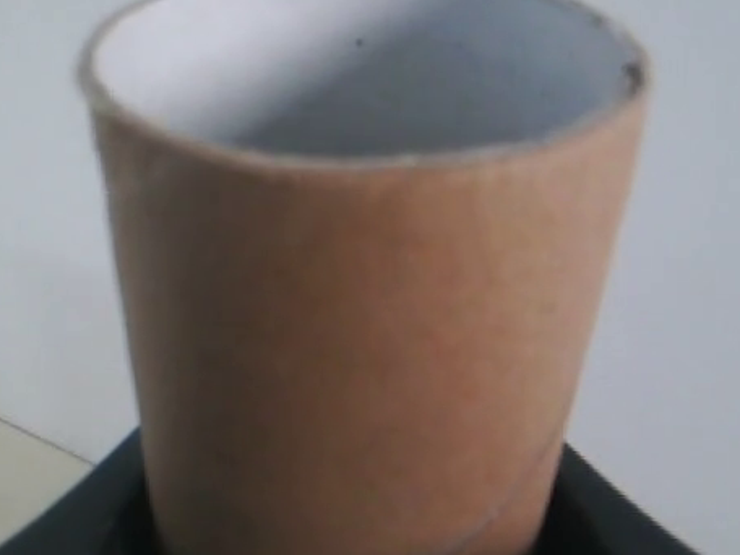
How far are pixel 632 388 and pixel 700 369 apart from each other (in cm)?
3.1

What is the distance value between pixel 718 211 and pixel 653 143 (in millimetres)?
34

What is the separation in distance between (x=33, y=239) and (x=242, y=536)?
50.5 centimetres

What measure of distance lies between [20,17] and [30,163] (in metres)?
0.093

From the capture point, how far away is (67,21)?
0.430 meters

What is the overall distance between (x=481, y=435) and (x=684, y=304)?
0.872 ft

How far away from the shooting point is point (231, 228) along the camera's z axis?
6.2cm

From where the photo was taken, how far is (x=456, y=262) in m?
0.065

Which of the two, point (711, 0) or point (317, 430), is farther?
point (711, 0)

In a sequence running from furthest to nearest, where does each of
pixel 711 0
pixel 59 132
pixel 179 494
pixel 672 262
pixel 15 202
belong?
pixel 15 202
pixel 59 132
pixel 672 262
pixel 711 0
pixel 179 494

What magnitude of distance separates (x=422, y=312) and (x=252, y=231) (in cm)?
1.6

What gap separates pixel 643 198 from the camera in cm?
30.3

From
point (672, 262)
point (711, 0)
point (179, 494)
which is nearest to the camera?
point (179, 494)

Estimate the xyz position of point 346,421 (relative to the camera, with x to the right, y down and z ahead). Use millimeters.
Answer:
(-2, 13, 70)

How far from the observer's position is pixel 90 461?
63.3 cm

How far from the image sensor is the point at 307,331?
0.066 metres

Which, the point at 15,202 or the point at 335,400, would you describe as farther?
the point at 15,202

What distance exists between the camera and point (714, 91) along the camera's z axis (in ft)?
0.896

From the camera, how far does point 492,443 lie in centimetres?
7.8

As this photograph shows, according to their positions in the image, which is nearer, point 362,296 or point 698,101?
point 362,296

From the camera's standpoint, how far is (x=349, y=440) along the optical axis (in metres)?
0.071

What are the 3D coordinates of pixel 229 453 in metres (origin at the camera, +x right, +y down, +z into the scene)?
(-0.013, 0.016, 0.074)

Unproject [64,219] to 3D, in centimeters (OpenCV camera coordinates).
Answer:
(-19.5, -3.7, 50.8)
